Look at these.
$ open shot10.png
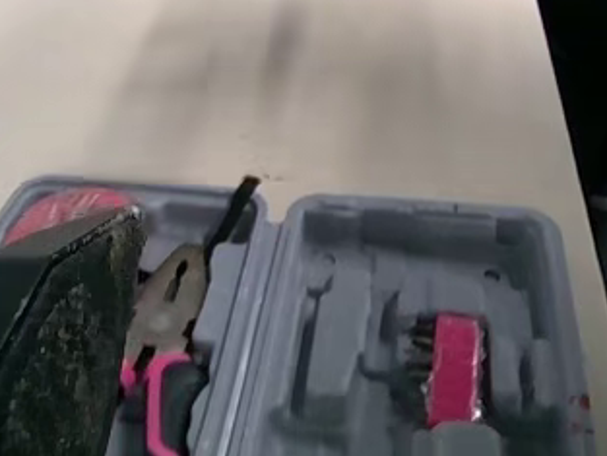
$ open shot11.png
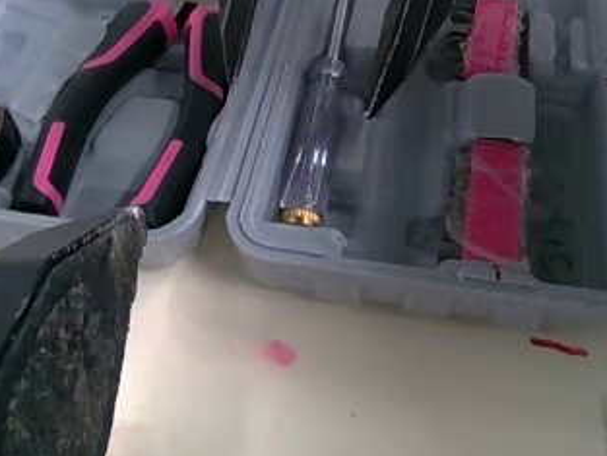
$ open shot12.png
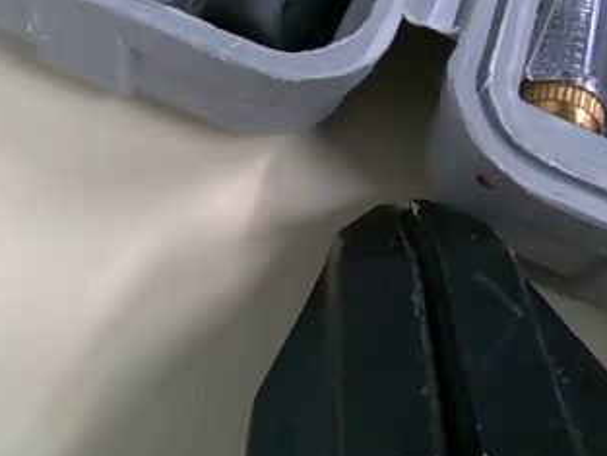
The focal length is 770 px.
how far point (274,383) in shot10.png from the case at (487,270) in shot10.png 10.0 cm.
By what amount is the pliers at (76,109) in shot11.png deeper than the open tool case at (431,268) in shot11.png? 3.7 cm.
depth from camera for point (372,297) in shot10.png 30.5 cm.
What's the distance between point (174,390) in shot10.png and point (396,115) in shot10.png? 20.1 cm.
